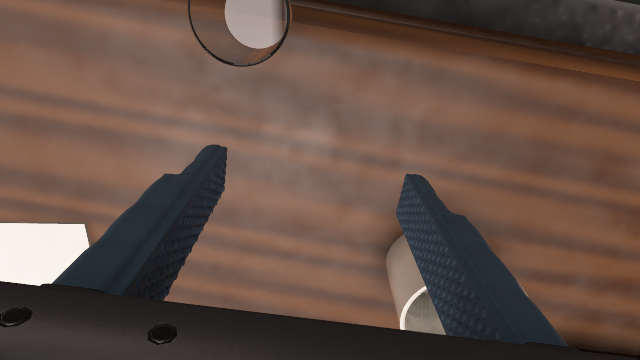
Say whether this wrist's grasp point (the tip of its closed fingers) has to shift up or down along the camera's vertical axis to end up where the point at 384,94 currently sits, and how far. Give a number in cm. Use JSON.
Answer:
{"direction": "up", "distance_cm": 8.0}

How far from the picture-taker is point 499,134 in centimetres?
38.7

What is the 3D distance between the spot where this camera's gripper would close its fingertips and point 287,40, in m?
0.19

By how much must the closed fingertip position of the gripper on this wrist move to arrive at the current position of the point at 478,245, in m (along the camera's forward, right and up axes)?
(-0.066, 0.059, -0.022)

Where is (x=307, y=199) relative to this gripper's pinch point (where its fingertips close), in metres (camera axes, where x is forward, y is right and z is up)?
(0.203, -0.010, -0.019)

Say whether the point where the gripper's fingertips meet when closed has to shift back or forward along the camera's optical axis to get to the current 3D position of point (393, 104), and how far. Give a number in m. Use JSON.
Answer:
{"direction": "forward", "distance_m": 0.168}

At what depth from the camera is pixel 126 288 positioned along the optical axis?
0.308ft

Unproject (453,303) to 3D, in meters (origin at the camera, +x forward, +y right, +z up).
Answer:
(0.130, 0.043, -0.040)

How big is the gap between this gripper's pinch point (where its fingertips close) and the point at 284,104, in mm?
184

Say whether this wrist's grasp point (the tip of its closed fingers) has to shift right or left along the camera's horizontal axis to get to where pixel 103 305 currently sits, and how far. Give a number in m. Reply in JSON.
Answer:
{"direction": "left", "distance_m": 0.036}

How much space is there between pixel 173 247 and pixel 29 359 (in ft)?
0.22

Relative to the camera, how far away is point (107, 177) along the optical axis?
1.315 feet

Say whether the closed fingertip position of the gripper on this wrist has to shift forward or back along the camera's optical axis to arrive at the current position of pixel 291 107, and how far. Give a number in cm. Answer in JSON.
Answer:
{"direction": "forward", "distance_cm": 16.8}

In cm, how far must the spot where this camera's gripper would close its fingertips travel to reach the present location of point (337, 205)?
20.9

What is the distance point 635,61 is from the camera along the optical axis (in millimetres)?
432

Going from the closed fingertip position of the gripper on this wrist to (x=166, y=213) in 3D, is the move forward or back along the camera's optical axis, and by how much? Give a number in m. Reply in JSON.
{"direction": "back", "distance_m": 0.081}

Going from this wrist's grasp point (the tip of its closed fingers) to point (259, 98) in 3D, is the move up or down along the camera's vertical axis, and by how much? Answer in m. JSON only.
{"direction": "up", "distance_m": 0.076}

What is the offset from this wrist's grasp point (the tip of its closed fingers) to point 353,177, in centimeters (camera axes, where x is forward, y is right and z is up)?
(19.5, 3.6, 0.3)

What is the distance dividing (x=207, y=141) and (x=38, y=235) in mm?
211

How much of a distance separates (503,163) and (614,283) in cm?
20.8
